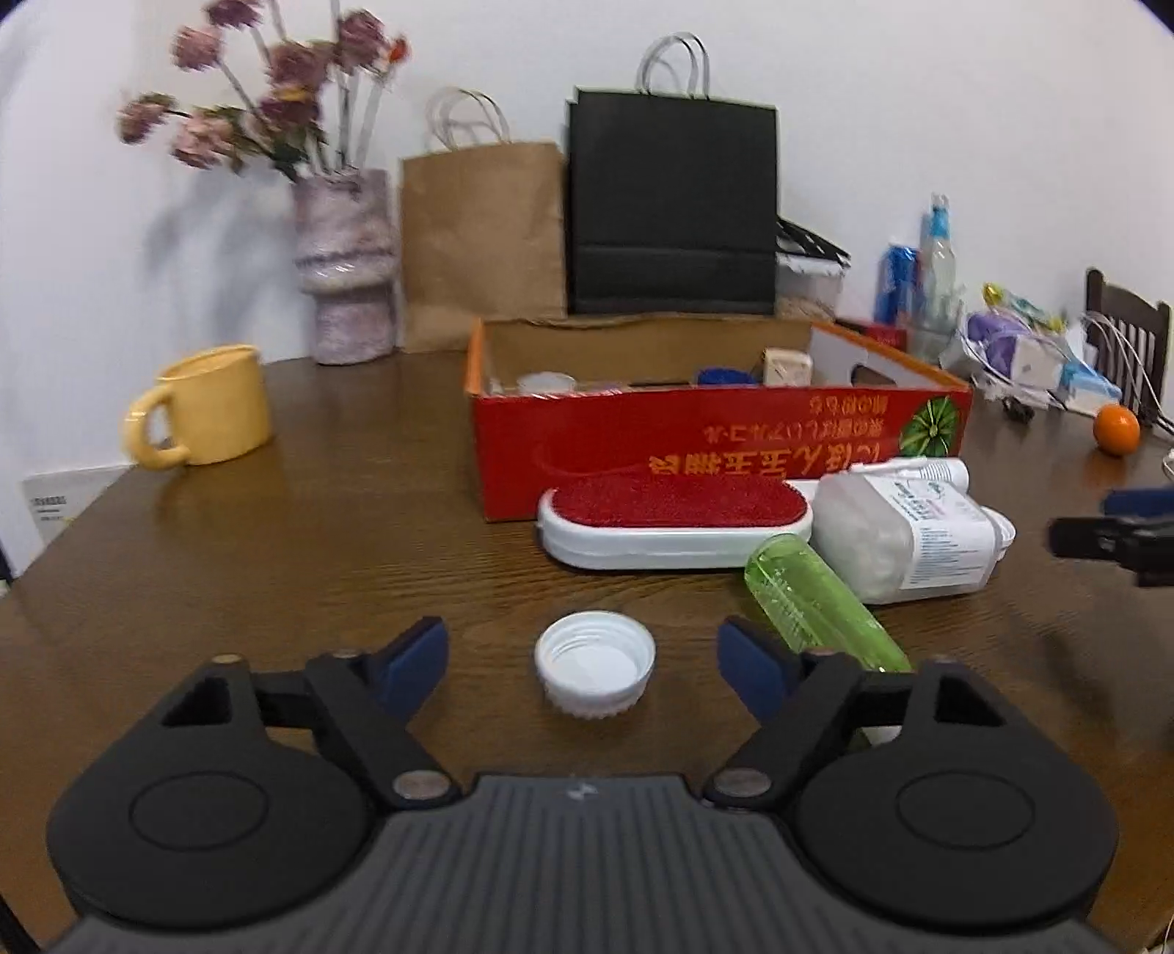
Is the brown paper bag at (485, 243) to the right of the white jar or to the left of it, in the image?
Left.
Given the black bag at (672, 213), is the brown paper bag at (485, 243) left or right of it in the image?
Left.
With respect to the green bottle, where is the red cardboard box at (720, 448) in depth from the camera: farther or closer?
Farther.
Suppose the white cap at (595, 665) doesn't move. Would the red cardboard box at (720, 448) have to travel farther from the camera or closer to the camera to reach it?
Closer.
